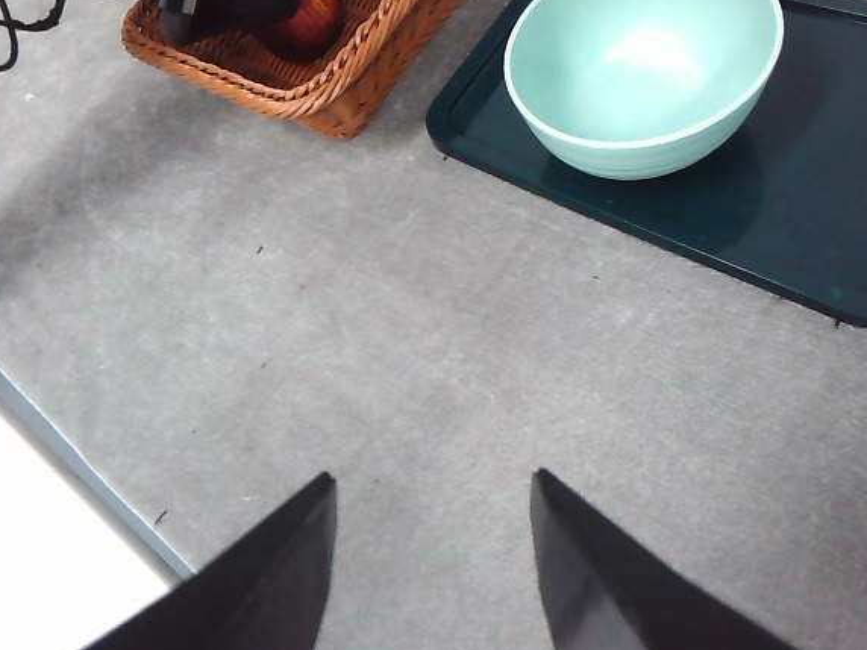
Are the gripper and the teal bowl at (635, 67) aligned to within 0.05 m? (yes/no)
No.

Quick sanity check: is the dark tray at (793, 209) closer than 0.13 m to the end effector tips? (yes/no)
No.

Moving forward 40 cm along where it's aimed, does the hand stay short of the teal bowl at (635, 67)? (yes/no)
No.

